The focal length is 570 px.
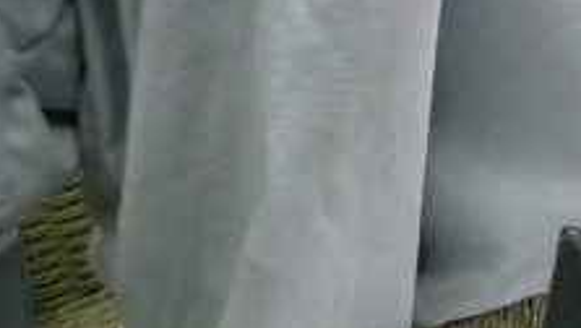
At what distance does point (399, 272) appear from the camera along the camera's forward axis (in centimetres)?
14.7

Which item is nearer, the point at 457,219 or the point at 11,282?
the point at 11,282

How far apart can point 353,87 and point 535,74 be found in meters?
0.045

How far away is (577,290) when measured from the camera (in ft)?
0.296

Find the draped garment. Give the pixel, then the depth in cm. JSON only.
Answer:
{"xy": [274, 165], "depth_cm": 12.5}

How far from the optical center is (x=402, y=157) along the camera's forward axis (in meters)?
0.135

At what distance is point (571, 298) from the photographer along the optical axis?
9.1cm

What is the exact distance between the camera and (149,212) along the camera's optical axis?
136mm

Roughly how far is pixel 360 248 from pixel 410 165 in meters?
0.023

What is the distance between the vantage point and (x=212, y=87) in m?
0.127

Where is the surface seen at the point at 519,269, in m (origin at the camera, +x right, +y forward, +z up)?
(0.059, 0.150, -0.028)

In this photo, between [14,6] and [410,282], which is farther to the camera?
[410,282]

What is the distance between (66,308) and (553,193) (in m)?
0.320

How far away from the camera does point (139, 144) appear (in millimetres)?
131

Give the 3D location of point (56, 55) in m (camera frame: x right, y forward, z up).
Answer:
(-0.056, 0.134, 0.026)

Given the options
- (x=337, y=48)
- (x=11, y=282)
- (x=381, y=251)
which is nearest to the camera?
(x=11, y=282)

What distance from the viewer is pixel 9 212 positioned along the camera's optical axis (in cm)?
13.5

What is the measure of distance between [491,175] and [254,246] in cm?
6.3
